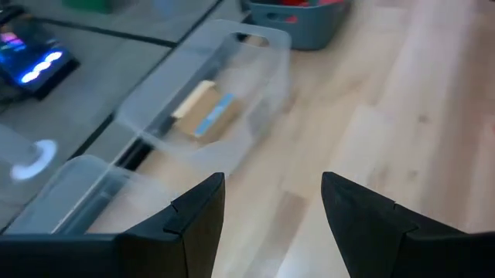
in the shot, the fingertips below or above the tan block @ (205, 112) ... below
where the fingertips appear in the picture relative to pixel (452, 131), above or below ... below
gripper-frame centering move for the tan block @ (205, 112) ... 7.3 cm left and 2.6 cm down
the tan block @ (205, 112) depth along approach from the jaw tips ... 24.4 cm
